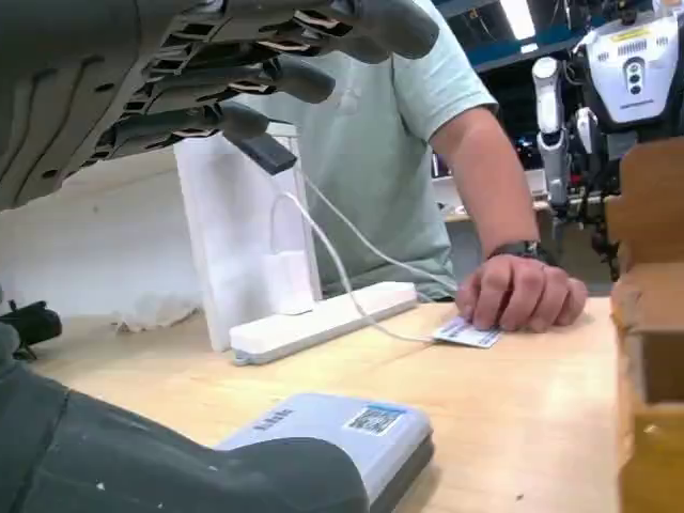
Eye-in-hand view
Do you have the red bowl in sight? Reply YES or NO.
NO
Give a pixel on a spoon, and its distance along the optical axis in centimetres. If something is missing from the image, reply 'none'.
none
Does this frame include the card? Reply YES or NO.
YES
